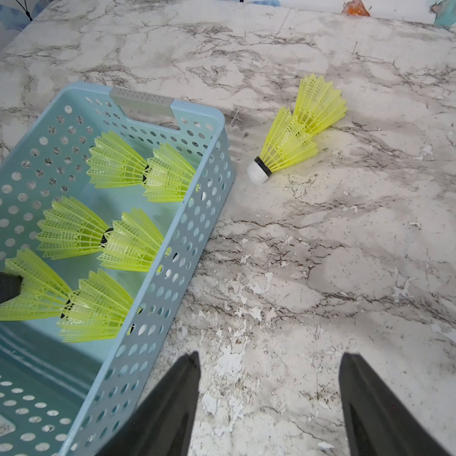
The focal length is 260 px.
1. When the neon yellow shuttlecock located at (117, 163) is dragged toward the photo's centre, which side of it trails, right or left?
[A] right
[B] left
B
2. Suppose a hand presses on the camera-view left side of the neon yellow shuttlecock and shoves it sideways; will the neon yellow shuttlecock go toward the gripper or away from the gripper?
[A] toward the gripper
[B] away from the gripper
A
